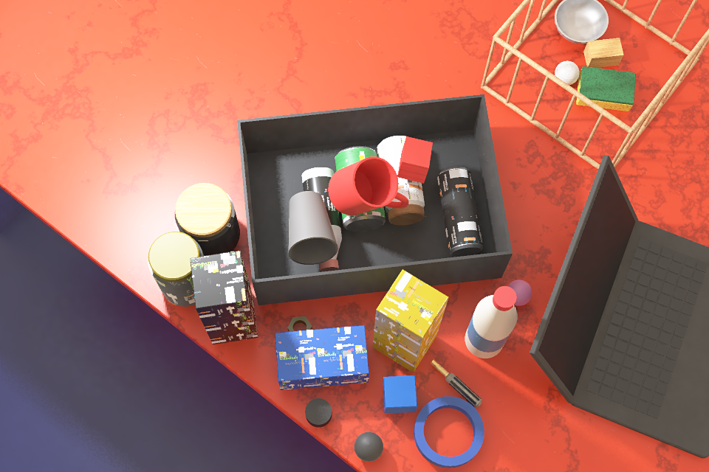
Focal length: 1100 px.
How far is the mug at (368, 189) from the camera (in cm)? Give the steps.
Physical size ~ 10.4 cm
Opposite edges: (334, 205), (398, 177)
Apparent size = sqrt((398 - 334)**2 + (205 - 177)**2) = 70 px
Depth = focal length * physical size / apparent size = 1100 * 10.4 / 70 = 163.4 cm
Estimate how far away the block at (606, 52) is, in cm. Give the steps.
Physical size ~ 6.1 cm
Opposite edges: (584, 55), (622, 51)
Apparent size = sqrt((622 - 584)**2 + (55 - 51)**2) = 38 px
Depth = focal length * physical size / apparent size = 1100 * 6.1 / 38 = 176.6 cm
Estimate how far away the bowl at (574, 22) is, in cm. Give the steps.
Physical size ~ 8.7 cm
Opposite edges: (555, 22), (608, 22)
Apparent size = 608 - 555 = 53 px
Depth = focal length * physical size / apparent size = 1100 * 8.7 / 53 = 180.6 cm
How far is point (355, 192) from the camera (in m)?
1.573
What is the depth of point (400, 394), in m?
1.600
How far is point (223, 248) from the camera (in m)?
1.678
